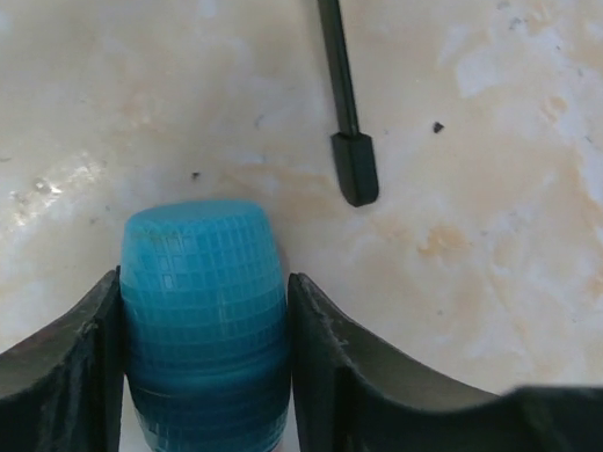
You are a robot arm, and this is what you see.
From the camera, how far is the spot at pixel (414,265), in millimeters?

Depth: 171 mm.

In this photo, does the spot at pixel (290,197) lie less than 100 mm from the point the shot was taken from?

nope

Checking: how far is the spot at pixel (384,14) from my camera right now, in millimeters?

I'd estimate 157 mm.

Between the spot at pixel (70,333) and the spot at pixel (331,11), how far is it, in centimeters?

Approximately 10.7 cm.

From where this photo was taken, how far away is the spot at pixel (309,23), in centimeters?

Looks like 15.1 cm.

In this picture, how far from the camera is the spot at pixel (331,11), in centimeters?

Looks like 13.9 cm.

